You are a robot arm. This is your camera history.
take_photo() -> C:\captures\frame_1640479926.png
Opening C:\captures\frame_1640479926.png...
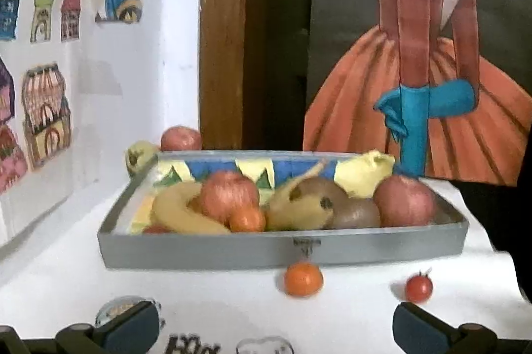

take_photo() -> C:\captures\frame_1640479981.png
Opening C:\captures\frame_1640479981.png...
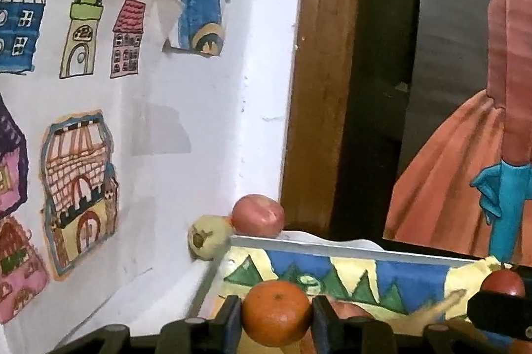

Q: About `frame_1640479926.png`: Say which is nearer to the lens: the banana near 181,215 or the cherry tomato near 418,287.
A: the cherry tomato
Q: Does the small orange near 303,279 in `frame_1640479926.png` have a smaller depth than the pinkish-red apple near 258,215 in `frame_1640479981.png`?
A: yes
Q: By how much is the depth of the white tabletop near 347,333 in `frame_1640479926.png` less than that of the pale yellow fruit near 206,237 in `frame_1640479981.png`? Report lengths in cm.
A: 15.0 cm
